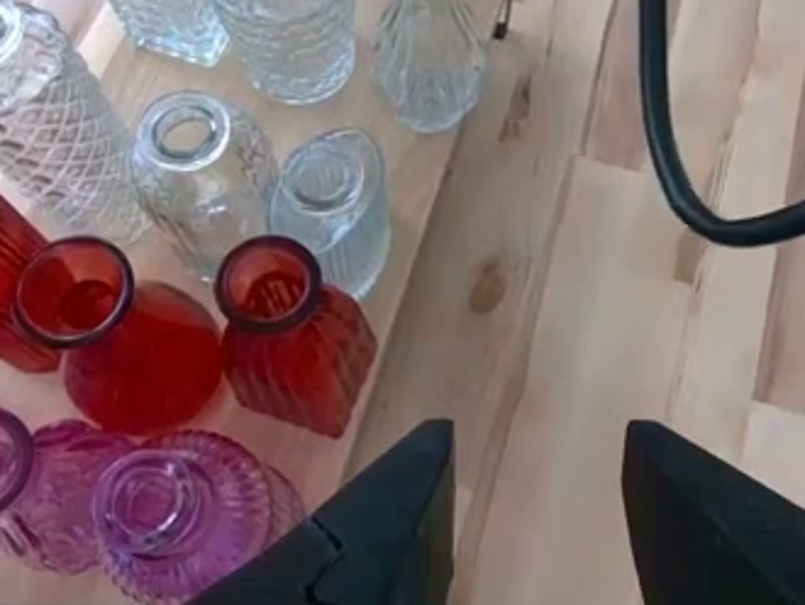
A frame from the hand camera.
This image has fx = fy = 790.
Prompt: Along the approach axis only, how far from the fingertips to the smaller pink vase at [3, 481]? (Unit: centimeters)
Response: 12

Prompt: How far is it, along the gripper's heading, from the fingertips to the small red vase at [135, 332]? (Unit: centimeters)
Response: 19

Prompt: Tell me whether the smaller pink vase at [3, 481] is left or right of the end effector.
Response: left

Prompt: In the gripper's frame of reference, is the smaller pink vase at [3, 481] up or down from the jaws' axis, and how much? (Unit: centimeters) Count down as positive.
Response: 8

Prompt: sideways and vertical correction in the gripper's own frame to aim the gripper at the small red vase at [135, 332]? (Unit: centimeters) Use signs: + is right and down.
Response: [-14, 5]

